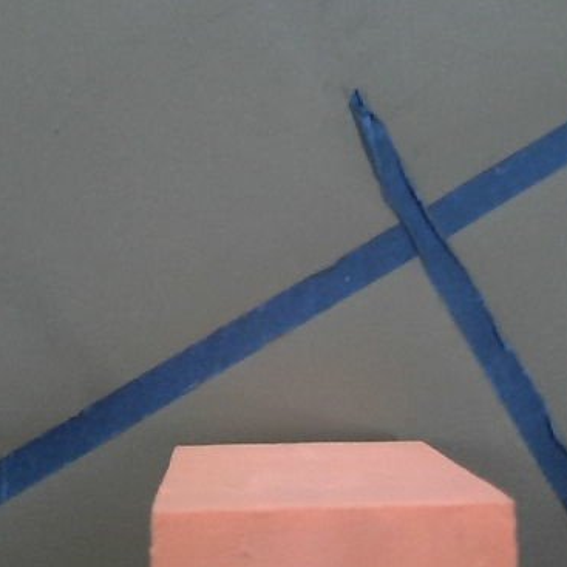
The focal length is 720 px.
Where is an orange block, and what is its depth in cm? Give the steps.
Pixel: (308, 536)
Edges: (153, 536), (515, 536)
Size in the image = 515 − 153 = 362 px
True size ≈ 6.1 cm
Depth = focal length × true size / size in the image = 720 × 6.1 / 362 = 12.1 cm
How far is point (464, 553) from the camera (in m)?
0.120
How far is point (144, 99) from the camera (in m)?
0.187
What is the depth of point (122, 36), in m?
0.188
